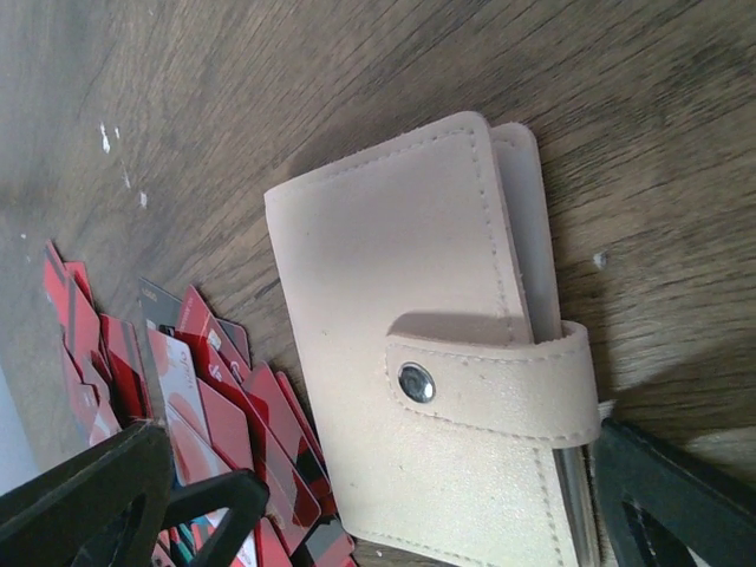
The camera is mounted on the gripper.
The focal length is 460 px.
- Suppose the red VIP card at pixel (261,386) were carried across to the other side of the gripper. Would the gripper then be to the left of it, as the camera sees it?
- yes
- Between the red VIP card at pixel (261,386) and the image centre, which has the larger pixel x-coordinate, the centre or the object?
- the centre
